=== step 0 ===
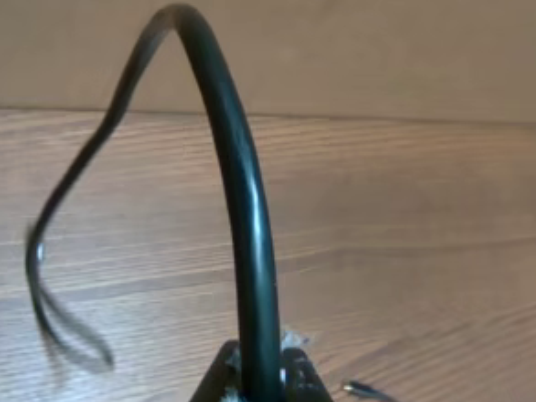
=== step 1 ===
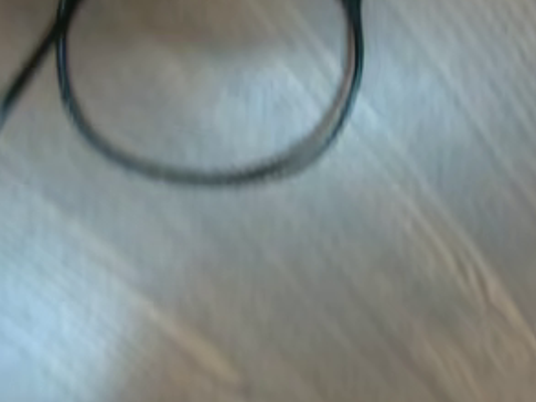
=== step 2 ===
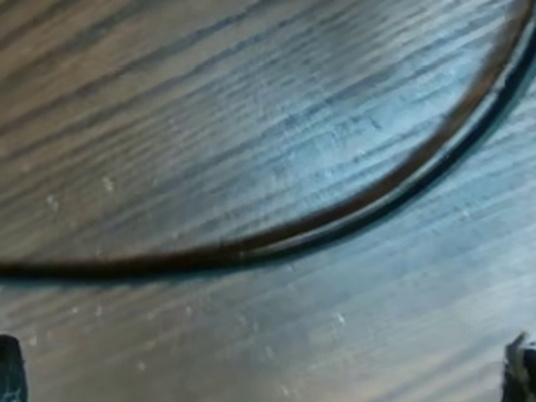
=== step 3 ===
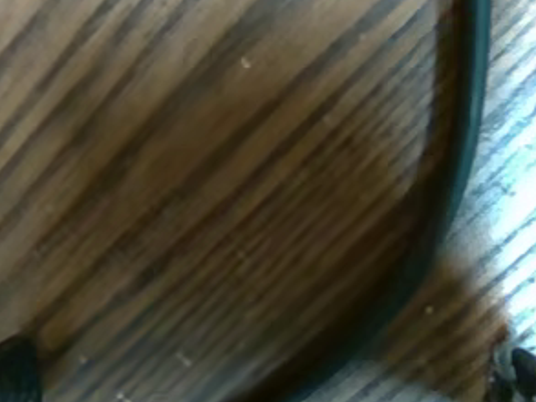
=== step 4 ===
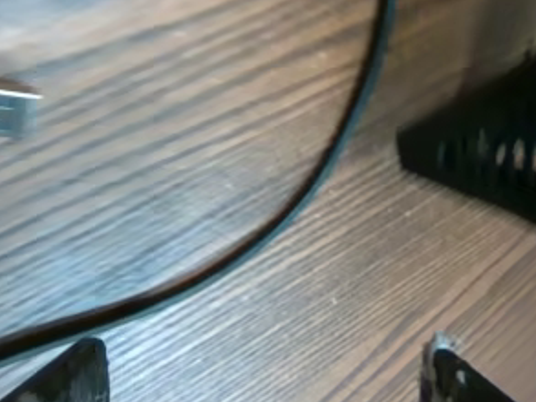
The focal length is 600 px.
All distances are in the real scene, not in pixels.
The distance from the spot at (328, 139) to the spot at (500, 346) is 162 millimeters.
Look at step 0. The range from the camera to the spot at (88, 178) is 524 millimeters.
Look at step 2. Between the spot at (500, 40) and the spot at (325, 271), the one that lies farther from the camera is the spot at (325, 271).
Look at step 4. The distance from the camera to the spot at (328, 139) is 192 millimeters.
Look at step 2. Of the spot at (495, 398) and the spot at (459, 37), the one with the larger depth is the spot at (495, 398).
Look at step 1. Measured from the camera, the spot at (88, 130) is 309 millimeters away.
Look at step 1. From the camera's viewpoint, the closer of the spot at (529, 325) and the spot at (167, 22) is the spot at (167, 22).
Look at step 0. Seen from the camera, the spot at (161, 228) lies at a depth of 539 millimeters.
